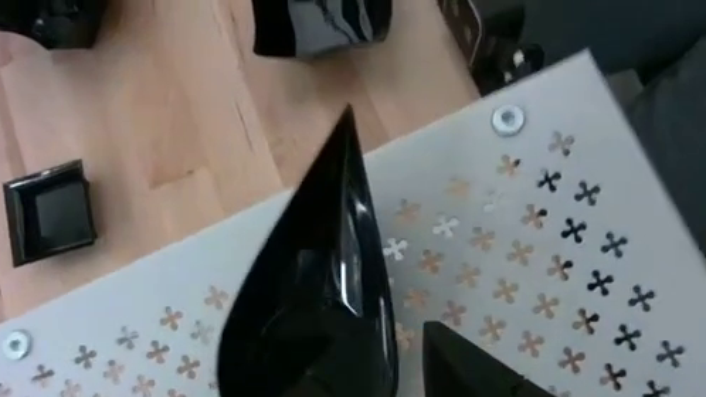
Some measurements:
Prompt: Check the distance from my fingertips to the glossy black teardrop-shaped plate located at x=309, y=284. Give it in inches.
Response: ~1.2 in

